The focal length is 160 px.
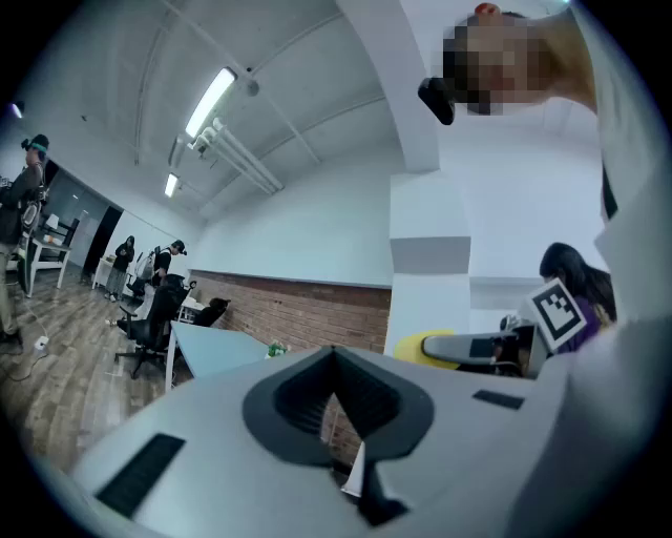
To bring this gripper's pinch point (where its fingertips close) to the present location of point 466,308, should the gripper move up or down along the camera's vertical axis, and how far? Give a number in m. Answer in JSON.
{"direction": "down", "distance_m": 0.148}

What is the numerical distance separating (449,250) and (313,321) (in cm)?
108.3

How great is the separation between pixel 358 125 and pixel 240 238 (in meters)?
2.228

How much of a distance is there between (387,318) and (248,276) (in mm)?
1836

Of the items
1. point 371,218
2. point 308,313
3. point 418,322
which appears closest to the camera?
point 418,322

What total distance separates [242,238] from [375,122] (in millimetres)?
2358

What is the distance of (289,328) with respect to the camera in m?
1.350

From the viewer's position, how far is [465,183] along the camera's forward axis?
944 millimetres

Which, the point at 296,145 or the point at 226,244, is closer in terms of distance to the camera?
the point at 296,145

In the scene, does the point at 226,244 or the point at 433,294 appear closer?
the point at 433,294

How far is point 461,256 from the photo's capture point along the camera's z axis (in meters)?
0.683

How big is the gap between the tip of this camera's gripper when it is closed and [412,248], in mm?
799

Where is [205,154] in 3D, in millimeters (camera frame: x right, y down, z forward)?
(-1941, -1686, 1645)

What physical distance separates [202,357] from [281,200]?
1.991 meters

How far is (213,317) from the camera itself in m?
1.723

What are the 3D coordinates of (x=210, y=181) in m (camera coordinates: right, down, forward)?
(-2.650, -1.841, 2.580)

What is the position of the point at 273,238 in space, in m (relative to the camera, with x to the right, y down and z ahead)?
(-0.724, -0.351, 1.752)

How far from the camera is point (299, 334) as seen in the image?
4.172ft

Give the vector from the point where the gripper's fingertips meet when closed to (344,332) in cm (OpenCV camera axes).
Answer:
(5.8, 41.4, 98.8)

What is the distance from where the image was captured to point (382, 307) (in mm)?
1043

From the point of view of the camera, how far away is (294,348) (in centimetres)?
124.3

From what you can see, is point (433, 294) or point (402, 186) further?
point (402, 186)

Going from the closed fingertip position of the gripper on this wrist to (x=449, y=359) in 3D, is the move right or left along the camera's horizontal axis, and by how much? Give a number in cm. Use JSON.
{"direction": "right", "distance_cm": 11.7}

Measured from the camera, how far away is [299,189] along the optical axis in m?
1.899

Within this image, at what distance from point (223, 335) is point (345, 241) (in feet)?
4.642

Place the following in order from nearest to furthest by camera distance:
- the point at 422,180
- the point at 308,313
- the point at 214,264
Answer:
1. the point at 422,180
2. the point at 308,313
3. the point at 214,264

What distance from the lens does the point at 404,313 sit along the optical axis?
79.2cm
